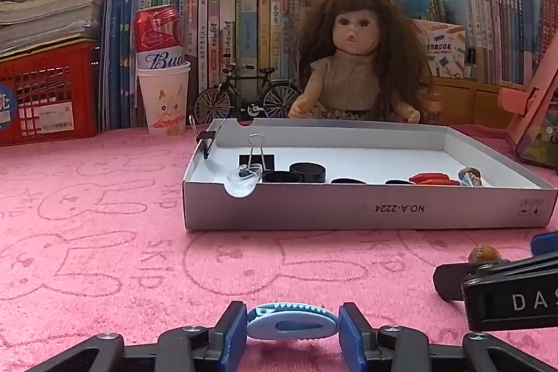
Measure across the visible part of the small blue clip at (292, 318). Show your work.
Actual size ≈ 1.5 cm
Edges: (292, 302), (292, 340)
Size in the image = 340 - 302 = 38 px
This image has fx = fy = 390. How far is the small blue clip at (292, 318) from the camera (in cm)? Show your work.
Distance = focal length · actual size / size in the image = 390 · 1.5 / 38 = 15.4 cm
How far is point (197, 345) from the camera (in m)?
0.099
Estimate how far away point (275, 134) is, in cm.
46.6
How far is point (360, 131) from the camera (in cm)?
47.6
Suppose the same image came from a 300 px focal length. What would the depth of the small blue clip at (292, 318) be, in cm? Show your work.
Distance = focal length · actual size / size in the image = 300 · 1.5 / 38 = 11.8 cm
